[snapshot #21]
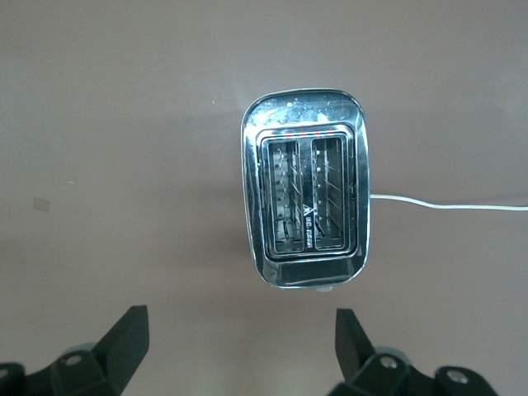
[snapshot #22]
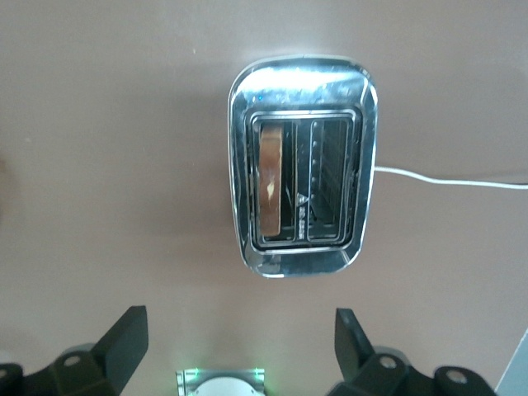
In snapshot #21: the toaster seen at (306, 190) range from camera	39.7 cm
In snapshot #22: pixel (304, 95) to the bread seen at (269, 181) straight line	9.3 cm
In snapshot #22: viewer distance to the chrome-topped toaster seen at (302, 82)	30.2 cm
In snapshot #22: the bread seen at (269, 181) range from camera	33.9 cm
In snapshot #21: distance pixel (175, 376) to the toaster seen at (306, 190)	50.9 cm
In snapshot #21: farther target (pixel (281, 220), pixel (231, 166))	pixel (231, 166)
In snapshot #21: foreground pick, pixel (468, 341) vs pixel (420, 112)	pixel (420, 112)
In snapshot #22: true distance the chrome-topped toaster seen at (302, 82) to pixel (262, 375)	66.4 cm
